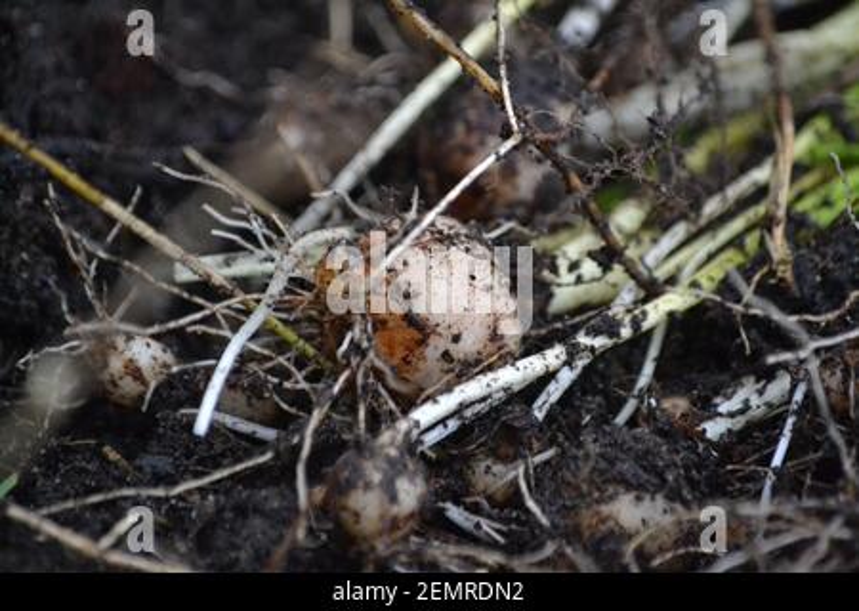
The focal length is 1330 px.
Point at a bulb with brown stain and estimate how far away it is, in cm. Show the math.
Position in the image: (428, 308)
Opposite edges: (317, 285), (520, 325)
Span in pixels = √((520 − 317)² + (325 − 285)²) = 207 px
Physical span ≈ 3.5 cm
Depth = focal length × physical span ÷ span in pixels = 1330 × 3.5 ÷ 207 = 22.5 cm
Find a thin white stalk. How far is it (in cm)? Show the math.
Position in the image: (239, 344)
Opposite edges: (195, 434), (289, 256)
Span in pixels = √((289 − 195)² + (434 − 256)²) = 201 px
Physical span ≈ 3.4 cm
Depth = focal length × physical span ÷ span in pixels = 1330 × 3.4 ÷ 201 = 22.5 cm
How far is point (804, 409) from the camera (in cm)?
22.8
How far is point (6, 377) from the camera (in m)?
0.245
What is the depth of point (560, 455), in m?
0.223
